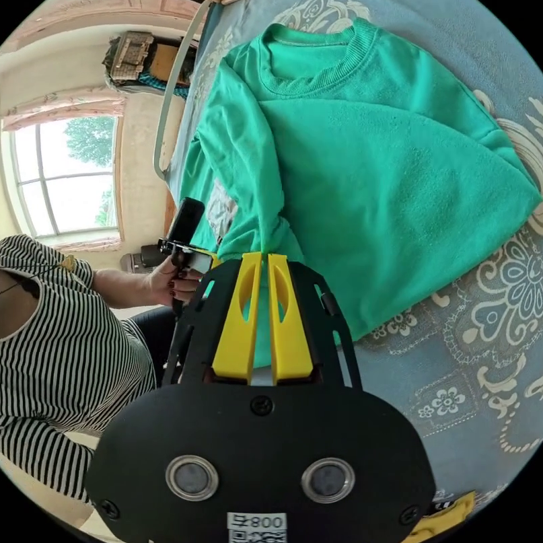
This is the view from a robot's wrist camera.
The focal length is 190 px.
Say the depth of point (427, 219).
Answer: 12.5cm.
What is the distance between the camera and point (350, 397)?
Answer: 4.9cm.
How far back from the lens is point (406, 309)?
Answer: 16.2cm.
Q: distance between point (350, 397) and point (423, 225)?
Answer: 15.4cm.
